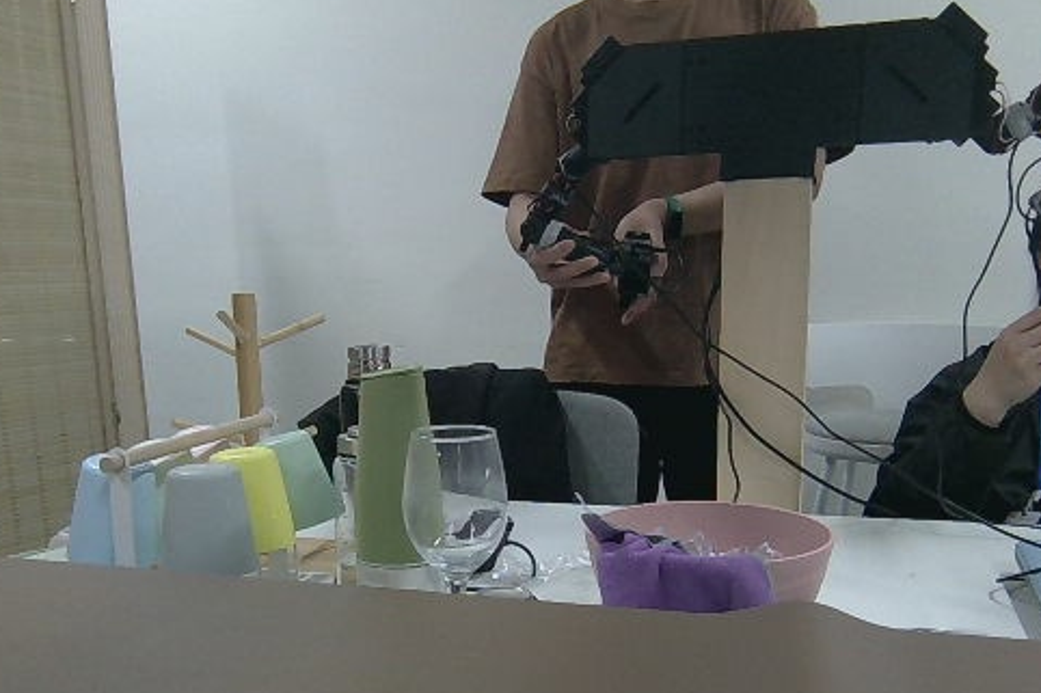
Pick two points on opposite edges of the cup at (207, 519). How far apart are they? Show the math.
True span: about 6.5 cm
Endpoints: (163, 519), (249, 519)
Apparent span = 249 - 163 = 86 px
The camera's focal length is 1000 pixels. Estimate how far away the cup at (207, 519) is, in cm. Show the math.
Distance from the camera = focal length * true span / apparent span = 1000 * 6.5 / 86 = 75.6 cm
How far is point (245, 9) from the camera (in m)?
2.60
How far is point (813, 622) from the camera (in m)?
0.56
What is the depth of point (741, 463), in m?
1.16
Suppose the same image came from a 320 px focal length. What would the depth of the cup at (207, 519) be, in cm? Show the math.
Distance from the camera = focal length * true span / apparent span = 320 * 6.5 / 86 = 24.2 cm
